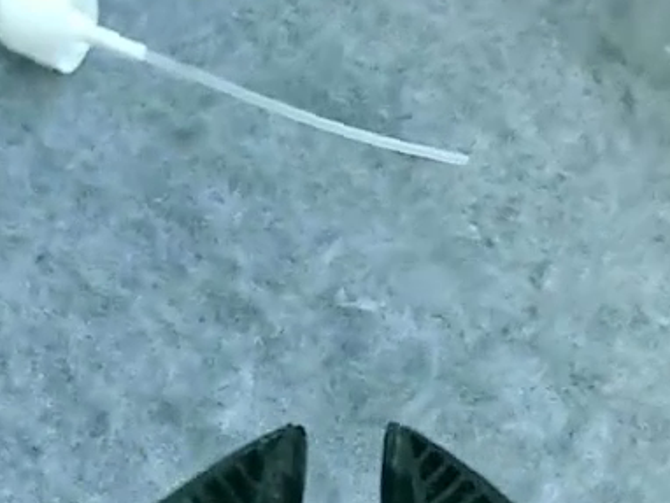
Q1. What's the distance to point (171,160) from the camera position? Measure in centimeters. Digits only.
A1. 21.6

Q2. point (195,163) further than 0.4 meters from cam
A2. No.

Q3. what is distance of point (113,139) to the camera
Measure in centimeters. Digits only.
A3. 21.4

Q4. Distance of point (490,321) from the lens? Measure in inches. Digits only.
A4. 8.7

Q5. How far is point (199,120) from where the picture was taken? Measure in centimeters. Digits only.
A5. 22.0

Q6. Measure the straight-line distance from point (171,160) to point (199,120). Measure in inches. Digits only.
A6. 0.5

